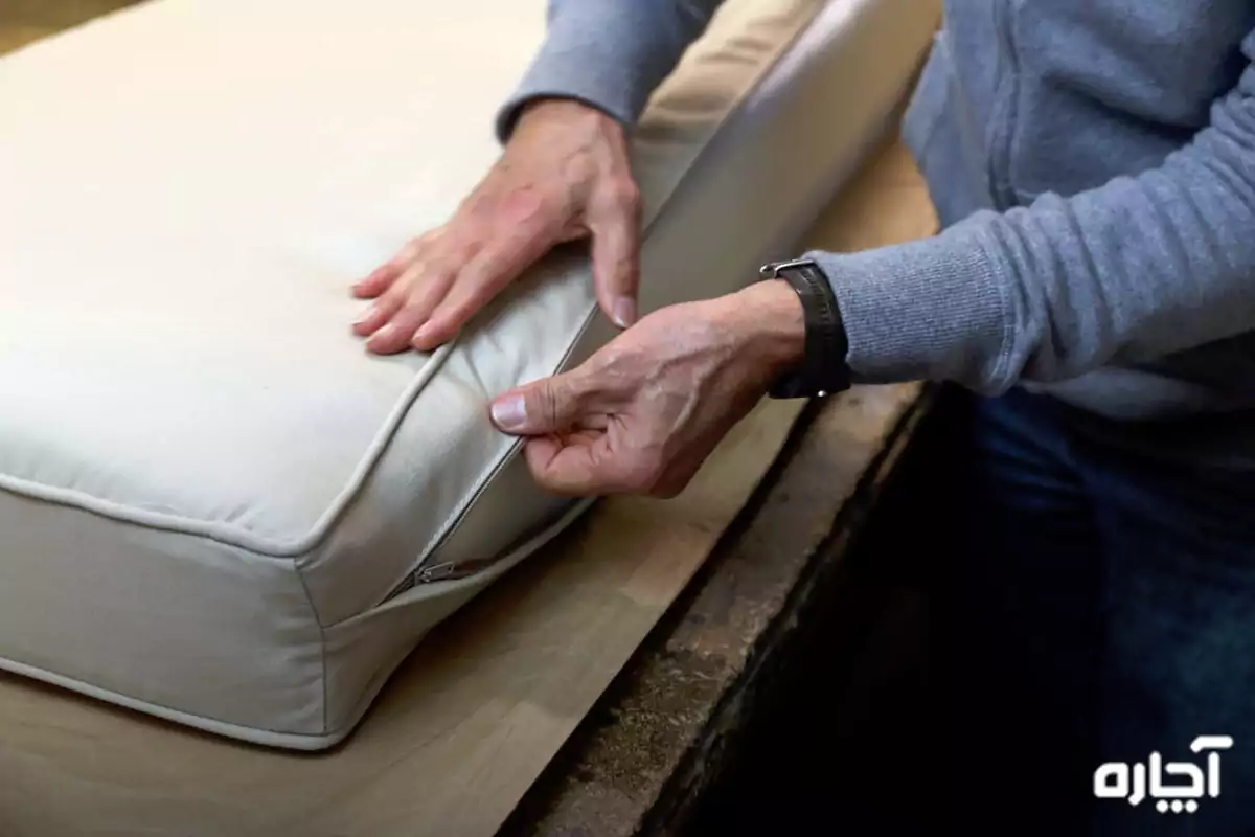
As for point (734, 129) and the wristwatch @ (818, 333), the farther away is point (734, 129).
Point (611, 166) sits 99 centimetres from the camera.
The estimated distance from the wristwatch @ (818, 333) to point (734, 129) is 24 centimetres.
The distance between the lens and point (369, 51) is 113 centimetres.
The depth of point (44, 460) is 85 centimetres.
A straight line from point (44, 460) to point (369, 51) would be 38 centimetres long.
